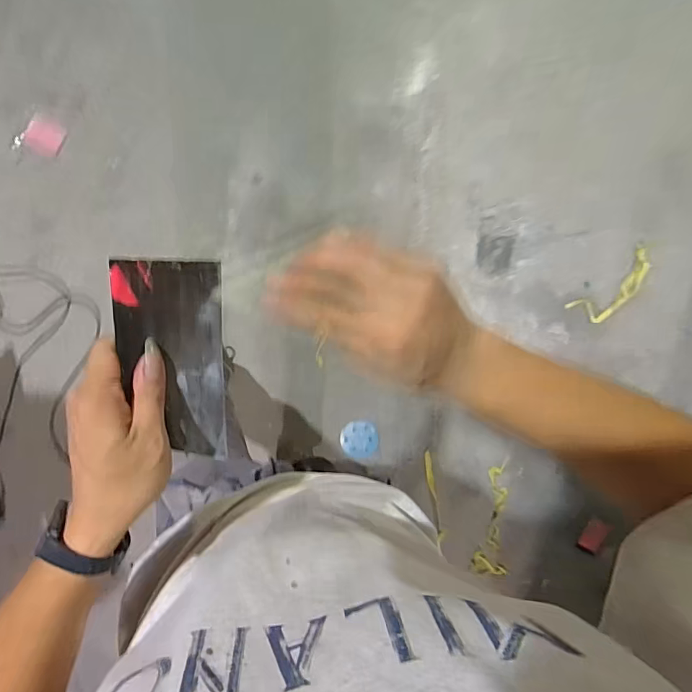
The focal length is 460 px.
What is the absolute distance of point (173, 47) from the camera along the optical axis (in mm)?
1363

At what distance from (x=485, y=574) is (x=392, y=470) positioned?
0.474 m

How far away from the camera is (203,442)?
1.078 ft

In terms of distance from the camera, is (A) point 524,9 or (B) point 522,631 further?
(A) point 524,9

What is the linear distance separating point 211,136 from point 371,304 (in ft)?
4.176

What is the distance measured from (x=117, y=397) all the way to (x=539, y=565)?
1558 millimetres

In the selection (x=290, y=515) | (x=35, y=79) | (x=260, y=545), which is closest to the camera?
(x=260, y=545)

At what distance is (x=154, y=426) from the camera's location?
0.926 feet

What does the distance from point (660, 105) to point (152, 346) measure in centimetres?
174.2

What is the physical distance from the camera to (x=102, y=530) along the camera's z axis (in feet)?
0.886

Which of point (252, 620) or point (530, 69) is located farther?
point (530, 69)

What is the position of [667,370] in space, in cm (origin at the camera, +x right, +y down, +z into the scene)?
(97.2, 9.5, 157.7)

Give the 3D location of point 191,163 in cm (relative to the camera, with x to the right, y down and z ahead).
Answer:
(-45.7, -51.6, 135.5)

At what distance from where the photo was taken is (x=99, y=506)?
0.869ft

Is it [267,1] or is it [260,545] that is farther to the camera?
[267,1]

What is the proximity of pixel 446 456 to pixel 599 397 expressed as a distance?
123.8cm

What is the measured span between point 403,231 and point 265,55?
629mm

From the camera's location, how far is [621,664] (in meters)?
0.225

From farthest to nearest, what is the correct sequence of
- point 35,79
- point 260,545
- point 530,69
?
1. point 530,69
2. point 35,79
3. point 260,545

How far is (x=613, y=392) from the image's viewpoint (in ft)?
1.096

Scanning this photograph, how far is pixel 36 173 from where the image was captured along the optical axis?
127.4 centimetres

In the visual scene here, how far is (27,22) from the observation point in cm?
129.2

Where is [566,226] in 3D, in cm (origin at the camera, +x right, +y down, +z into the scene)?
(66.4, -34.9, 159.6)
